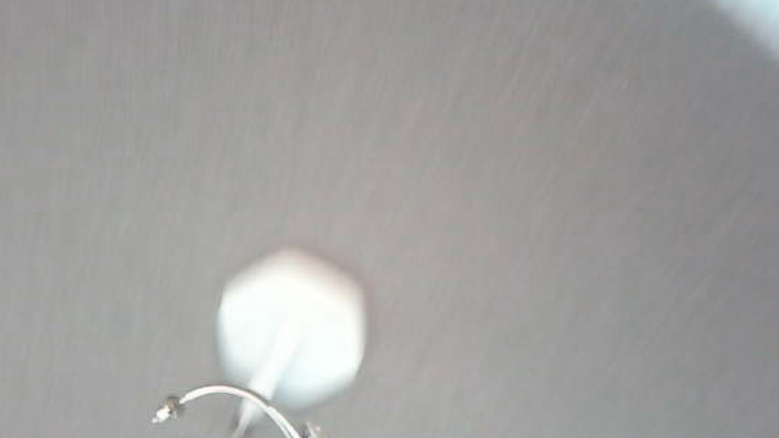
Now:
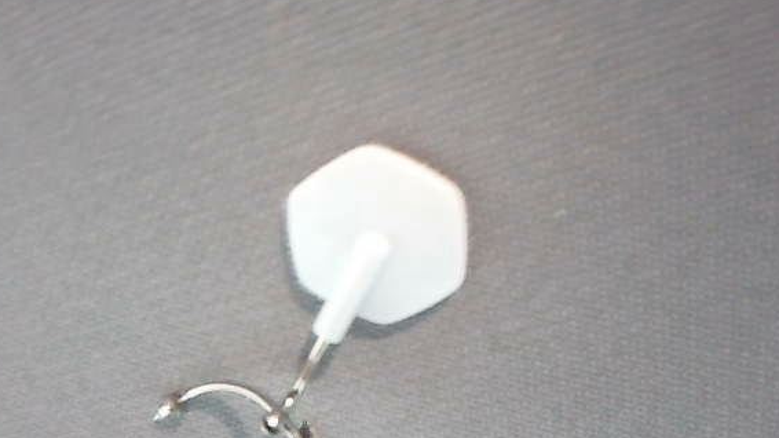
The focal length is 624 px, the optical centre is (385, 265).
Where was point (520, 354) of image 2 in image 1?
[404, 422]
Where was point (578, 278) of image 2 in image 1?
[448, 370]
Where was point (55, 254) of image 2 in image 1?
[36, 320]
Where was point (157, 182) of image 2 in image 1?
[119, 274]
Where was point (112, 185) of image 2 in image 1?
[83, 273]
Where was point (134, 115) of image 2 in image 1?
[101, 223]
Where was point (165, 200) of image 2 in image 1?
[125, 287]
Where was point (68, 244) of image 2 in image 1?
[46, 313]
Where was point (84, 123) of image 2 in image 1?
[61, 226]
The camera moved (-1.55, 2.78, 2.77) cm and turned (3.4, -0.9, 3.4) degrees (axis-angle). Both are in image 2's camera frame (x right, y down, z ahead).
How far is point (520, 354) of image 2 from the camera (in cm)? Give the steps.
In image 1: (404, 422)
Lens distortion: small
Without the rotation = (404, 422) rotated by (-3.4, 0.9, -3.4) degrees = (425, 460)
Shift in y = 460 - 354 = 106 px
Pixels from centre = 460 - 265 = 195 px
Depth = (focal length * move down - pixels from centre * move ahead) / shift = (624 * 2.78 - 195 * 2.77) / 106 = (1734.72 - 540.15) / 106 = 1194.57 / 106 = 11.3 cm
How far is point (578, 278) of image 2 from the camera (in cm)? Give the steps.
In image 1: (448, 370)
Lens distortion: small
Without the rotation = (448, 370) rotated by (-3.4, 0.9, -3.4) degrees = (466, 404)
Shift in y = 404 - 278 = 126 px
Pixels from centre = 404 - 265 = 139 px
Depth = (focal length * move down - pixels from centre * move ahead) / shift = (624 * 2.78 - 139 * 2.77) / 126 = (1734.72 - 385.03) / 126 = 1349.69 / 126 = 10.7 cm
